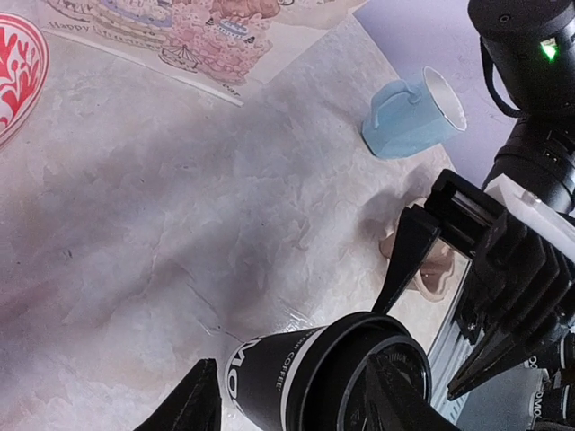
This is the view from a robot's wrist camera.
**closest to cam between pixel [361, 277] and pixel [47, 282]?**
Pixel [47, 282]

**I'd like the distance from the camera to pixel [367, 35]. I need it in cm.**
49.3 centimeters

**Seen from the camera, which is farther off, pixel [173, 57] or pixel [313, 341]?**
Pixel [173, 57]

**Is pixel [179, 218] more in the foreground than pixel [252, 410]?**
Nope

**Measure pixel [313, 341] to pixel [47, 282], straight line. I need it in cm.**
16.4 centimeters

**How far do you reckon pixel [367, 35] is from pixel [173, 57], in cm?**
40.1 centimeters

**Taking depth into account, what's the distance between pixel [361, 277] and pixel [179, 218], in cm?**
18.2 centimeters

